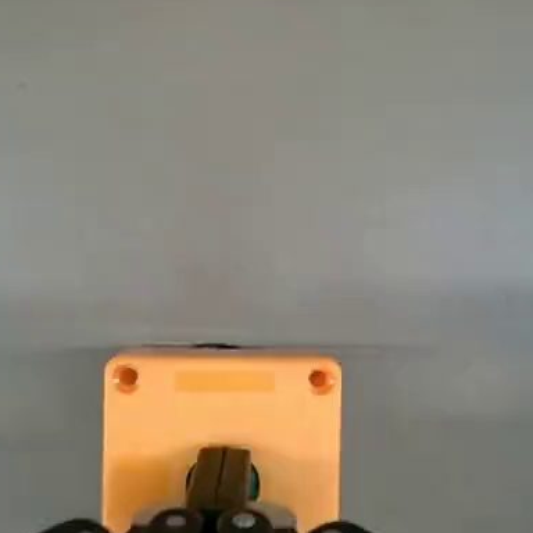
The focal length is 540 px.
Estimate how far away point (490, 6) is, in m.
0.236
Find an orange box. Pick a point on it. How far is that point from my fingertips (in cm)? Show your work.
Where the fingertips would meet: at (226, 478), depth ≈ 15.6 cm
Orange box: at (220, 422), depth ≈ 17.2 cm
Forward = object depth − fingertip depth = 17.2 − 15.6 = 1.6 cm
Right of the fingertips ≈ -0.3 cm
Down from the fingertips ≈ -1.3 cm
Straight-line distance = √(forward² + right² + down²) = √(1.6² + (-0.3)² + (-1.3)²) = 2.1 cm
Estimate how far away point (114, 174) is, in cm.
22.8
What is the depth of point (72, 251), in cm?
22.7
